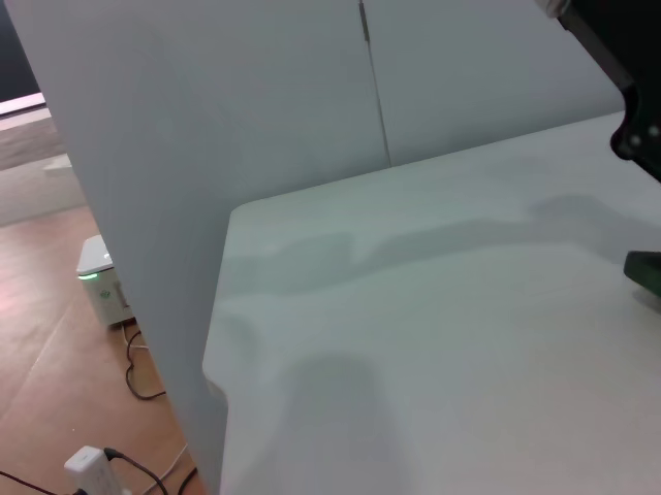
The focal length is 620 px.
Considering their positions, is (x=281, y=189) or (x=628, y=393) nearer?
(x=628, y=393)

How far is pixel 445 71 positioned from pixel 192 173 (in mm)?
320

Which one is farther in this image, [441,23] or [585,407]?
[441,23]

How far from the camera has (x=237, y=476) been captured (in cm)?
34.3

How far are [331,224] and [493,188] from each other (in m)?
0.172

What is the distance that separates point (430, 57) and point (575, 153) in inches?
7.73

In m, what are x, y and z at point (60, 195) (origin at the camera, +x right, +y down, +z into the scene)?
(-1.470, -0.286, 3.348)

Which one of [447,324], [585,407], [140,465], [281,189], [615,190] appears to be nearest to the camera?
[585,407]

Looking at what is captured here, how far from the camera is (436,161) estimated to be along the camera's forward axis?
2.472 ft

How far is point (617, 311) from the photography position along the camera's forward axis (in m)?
0.418

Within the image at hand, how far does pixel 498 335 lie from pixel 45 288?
92.97 inches

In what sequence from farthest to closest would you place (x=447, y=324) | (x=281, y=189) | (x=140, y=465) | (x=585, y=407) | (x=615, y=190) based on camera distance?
(x=140, y=465)
(x=281, y=189)
(x=615, y=190)
(x=447, y=324)
(x=585, y=407)

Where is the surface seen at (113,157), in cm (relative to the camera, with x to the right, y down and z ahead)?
(-25.4, -10.4, 71.3)

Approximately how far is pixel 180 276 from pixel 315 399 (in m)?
0.448

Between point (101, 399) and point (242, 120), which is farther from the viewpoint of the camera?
point (101, 399)

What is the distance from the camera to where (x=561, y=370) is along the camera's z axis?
37.5 centimetres

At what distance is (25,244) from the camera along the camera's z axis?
2.903 meters

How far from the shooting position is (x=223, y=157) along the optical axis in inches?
28.75

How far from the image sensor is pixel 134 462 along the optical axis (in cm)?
144.7

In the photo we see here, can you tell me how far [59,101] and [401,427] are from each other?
531 millimetres

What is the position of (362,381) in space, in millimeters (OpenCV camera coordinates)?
(16, 84, 399)

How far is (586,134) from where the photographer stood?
744mm

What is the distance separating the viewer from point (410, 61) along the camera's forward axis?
72.0cm
